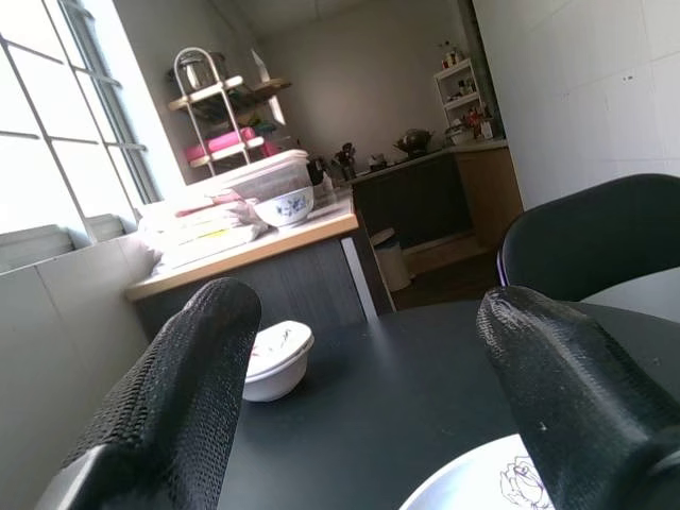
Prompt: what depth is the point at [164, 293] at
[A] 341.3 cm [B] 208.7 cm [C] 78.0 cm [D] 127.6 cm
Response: [C]

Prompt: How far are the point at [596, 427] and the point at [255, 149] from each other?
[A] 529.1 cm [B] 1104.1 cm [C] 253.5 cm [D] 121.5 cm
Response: [D]

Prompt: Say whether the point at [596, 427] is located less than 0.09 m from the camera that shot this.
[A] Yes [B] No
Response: [A]

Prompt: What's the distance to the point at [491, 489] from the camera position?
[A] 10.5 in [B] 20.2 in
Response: [A]

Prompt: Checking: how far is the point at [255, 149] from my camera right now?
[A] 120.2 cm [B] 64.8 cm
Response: [A]

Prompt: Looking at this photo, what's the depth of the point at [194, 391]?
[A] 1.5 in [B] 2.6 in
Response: [B]

